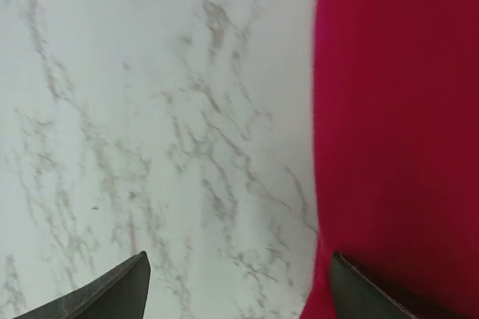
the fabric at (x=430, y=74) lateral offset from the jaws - Right: 7.1 centimetres
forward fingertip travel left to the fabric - 4.4 centimetres
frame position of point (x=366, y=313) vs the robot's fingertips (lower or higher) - Lower
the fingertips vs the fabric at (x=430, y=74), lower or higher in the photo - Lower
